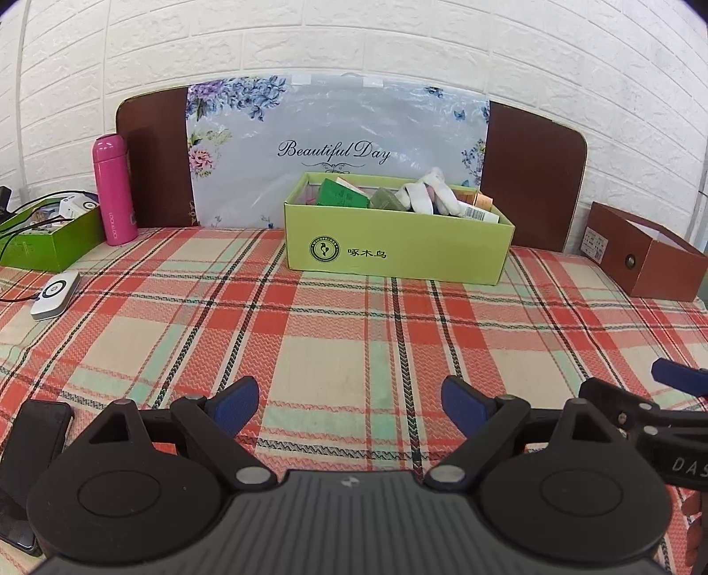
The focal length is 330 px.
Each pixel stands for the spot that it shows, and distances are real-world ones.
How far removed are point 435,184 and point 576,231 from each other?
1.225 ft

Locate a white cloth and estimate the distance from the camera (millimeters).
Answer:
(427,189), 393 millimeters

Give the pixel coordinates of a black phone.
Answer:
(31, 447)

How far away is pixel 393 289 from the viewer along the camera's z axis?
385mm

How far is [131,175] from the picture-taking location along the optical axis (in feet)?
1.573

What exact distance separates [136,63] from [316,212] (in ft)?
1.548

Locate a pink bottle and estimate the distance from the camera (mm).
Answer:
(113, 189), 427 mm

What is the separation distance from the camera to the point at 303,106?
42.8 centimetres

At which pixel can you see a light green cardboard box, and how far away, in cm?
(398,247), 38.2 cm

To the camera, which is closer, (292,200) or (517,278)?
(292,200)

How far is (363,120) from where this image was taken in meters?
0.440

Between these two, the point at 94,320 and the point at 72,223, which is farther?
the point at 72,223

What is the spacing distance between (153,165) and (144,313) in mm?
319

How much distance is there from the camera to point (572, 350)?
1.015 ft

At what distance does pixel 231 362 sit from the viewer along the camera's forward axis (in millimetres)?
275

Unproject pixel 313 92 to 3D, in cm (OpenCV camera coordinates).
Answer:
(-5.3, -30.7, 41.6)

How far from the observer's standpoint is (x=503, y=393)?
0.261 metres

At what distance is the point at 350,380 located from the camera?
0.879 feet

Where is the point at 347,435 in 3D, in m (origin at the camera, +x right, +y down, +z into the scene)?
(-0.001, 0.097, 0.222)

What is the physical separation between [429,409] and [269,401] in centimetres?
12.6

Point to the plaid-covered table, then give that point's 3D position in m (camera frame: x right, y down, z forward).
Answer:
(336, 345), at (-0.013, 0.043, 0.303)

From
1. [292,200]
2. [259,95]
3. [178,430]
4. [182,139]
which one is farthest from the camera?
[182,139]
